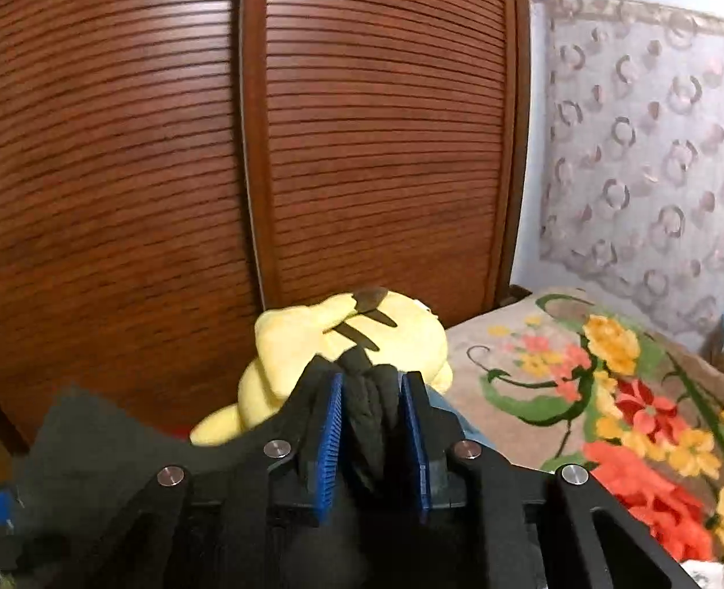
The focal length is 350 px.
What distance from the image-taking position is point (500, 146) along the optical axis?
936 mm

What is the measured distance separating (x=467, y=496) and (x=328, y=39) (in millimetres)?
753

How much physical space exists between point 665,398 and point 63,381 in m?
1.406

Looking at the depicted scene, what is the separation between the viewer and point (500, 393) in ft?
2.268

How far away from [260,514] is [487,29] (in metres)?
1.086

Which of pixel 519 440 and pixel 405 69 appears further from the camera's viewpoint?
pixel 405 69

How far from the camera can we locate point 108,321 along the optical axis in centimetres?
58.9

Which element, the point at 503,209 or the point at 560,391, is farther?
the point at 503,209

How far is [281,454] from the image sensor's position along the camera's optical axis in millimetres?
74

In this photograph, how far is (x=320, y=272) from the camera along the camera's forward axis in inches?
31.02

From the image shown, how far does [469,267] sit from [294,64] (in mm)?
764

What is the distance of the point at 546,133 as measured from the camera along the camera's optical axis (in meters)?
1.638

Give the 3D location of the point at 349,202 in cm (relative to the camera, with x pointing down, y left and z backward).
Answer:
(-19.7, 2.7, -76.0)

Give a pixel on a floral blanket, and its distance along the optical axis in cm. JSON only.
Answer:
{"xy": [633, 418], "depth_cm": 59.8}

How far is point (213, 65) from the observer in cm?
51.5

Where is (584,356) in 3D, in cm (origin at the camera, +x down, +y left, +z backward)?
(16.0, -57.0, -79.2)

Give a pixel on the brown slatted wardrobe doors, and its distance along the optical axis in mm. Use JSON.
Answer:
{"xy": [202, 159], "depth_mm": 583}

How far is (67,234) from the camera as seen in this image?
0.487m

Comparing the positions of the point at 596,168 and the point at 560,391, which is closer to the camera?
the point at 560,391
